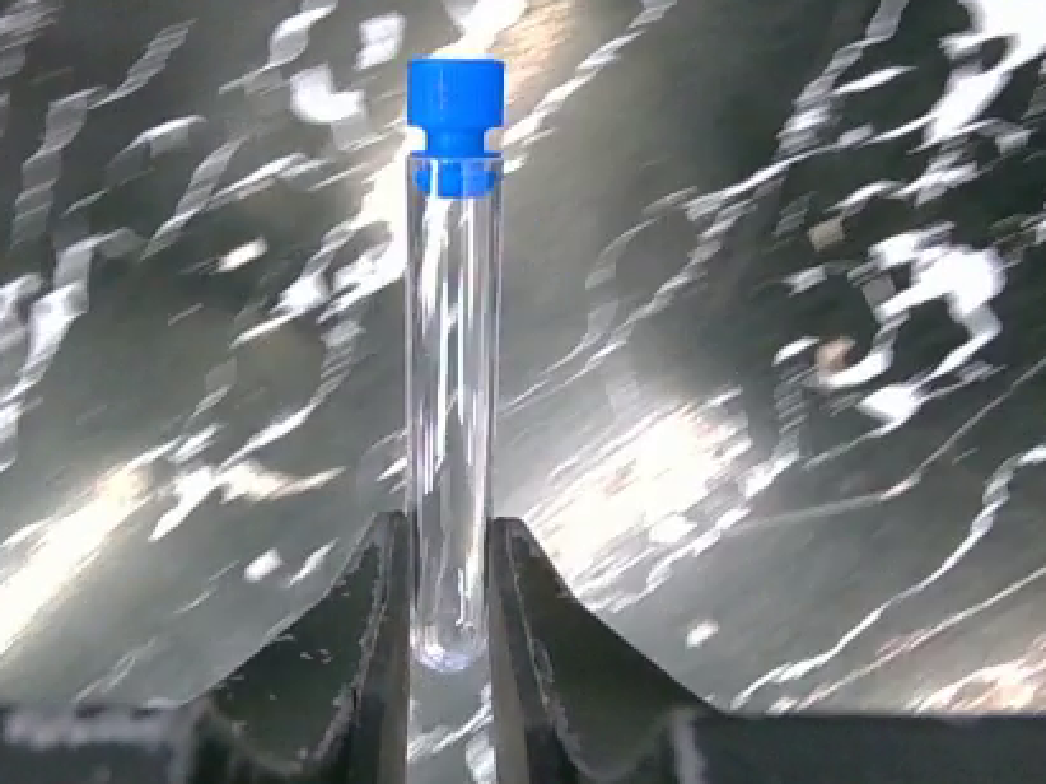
[INFO] the thin blue-capped tube at (456, 95) maximum length: 8.8 centimetres
[INFO] the thin blue-capped tube at (456, 95) width estimate: 1.2 centimetres
